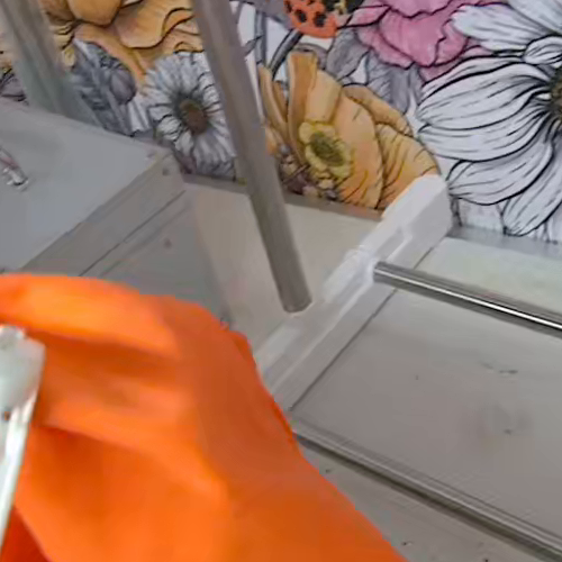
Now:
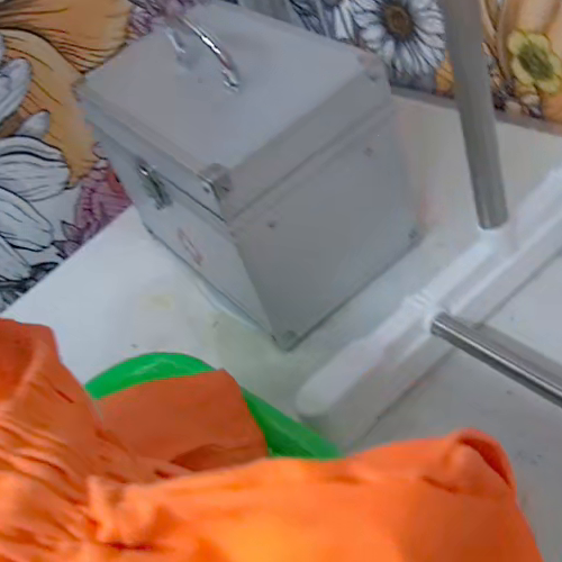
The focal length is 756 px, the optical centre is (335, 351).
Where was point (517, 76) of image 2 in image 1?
[311, 163]
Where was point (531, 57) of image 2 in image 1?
[321, 145]
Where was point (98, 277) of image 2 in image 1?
out of view
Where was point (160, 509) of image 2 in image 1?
moved
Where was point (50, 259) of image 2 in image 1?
out of view
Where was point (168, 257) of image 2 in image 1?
out of view
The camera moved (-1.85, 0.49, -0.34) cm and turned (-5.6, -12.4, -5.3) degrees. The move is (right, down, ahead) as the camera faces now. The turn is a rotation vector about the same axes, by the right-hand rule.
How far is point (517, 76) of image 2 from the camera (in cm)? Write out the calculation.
Match in image 1: (311, 163)
Lens distortion: small, but non-square pixels can throw off triangulation
Depth by eye ≈ 73.2 cm
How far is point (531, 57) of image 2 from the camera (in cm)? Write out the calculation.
Match in image 1: (321, 145)
Lens distortion: small, but non-square pixels can throw off triangulation
Depth by eye ≈ 70.5 cm
